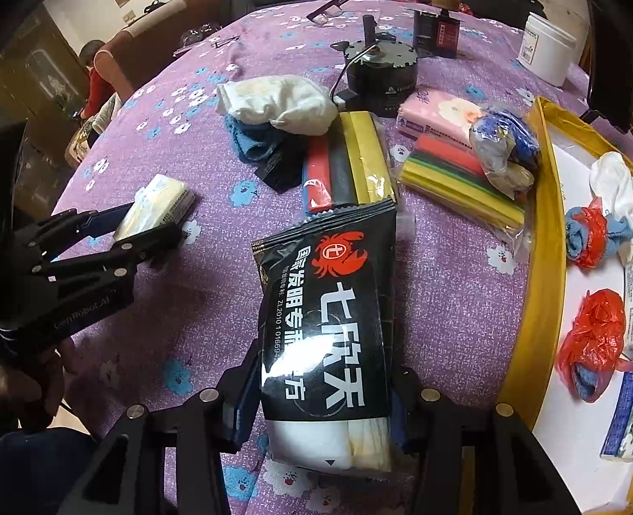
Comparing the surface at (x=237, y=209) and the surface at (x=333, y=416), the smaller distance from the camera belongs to the surface at (x=333, y=416).
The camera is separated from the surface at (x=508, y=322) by 112 mm.
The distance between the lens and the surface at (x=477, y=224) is 137 mm.
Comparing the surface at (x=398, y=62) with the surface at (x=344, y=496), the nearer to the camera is the surface at (x=344, y=496).
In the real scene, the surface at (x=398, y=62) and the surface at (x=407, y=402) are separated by 202 mm, point to point.
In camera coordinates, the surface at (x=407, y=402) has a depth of 70 mm.
